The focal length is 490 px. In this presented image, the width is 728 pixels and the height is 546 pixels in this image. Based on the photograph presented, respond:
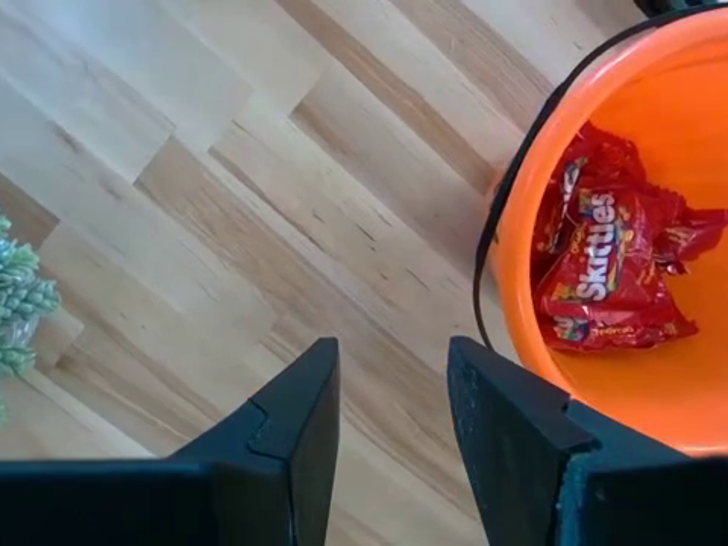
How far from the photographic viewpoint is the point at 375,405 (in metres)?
0.326

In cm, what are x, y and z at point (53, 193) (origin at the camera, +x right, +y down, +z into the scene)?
(-18.4, -4.7, 28.5)

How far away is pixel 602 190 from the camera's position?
24.9cm

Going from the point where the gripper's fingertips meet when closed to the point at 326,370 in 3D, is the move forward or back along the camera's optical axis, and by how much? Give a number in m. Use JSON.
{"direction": "back", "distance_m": 0.024}

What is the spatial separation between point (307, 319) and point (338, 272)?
36 millimetres

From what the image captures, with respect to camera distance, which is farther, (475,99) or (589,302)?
(475,99)

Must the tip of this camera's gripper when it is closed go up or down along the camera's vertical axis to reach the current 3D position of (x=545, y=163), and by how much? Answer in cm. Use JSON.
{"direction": "up", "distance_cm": 5.6}

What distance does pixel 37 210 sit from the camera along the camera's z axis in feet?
0.939

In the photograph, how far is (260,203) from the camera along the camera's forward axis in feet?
0.972

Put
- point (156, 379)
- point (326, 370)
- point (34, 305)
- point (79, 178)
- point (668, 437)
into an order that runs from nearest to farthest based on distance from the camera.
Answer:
1. point (326, 370)
2. point (668, 437)
3. point (34, 305)
4. point (79, 178)
5. point (156, 379)

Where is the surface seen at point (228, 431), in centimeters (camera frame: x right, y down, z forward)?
(-1.8, 2.1, 6.4)

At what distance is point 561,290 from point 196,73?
0.235 meters

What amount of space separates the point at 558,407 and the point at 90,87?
0.996 ft

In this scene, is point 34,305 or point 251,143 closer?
point 34,305

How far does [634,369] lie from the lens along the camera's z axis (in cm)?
24.2

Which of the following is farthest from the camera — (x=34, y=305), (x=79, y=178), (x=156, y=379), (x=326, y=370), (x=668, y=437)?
(x=156, y=379)

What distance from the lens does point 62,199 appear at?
0.286 m

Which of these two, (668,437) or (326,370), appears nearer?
(326,370)

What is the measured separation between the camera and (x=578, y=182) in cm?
24.1

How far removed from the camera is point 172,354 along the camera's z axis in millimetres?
309

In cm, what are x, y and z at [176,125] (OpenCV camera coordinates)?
(-11.0, -8.7, 28.4)

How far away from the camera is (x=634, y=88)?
0.228m

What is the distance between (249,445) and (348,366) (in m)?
0.263

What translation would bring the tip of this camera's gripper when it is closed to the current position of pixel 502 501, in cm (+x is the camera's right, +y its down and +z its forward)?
(1.3, 1.7, -3.2)

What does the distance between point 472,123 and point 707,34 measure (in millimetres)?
140

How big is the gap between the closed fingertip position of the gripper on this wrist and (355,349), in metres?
0.212

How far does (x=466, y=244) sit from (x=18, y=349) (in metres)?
0.249
